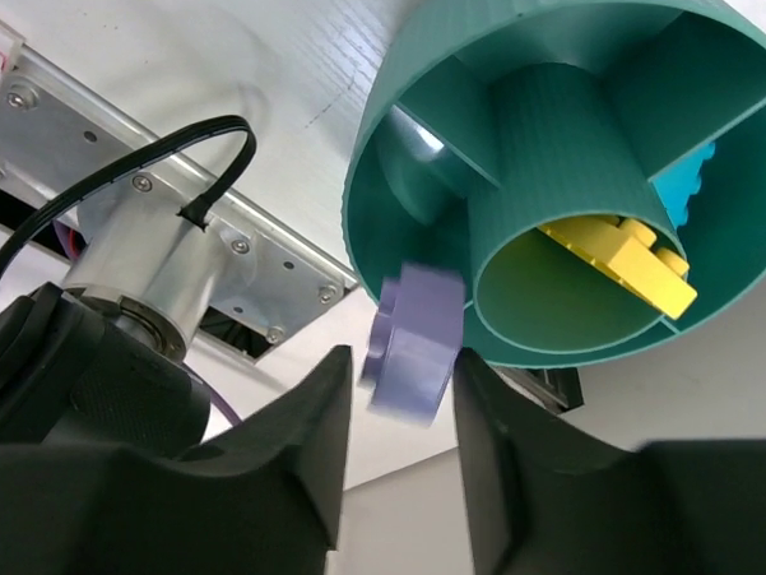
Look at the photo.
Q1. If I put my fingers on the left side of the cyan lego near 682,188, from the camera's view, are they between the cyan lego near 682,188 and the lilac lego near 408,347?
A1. yes

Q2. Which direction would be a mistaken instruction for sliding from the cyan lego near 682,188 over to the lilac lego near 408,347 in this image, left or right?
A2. right

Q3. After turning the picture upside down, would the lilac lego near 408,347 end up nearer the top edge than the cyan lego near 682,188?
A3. yes

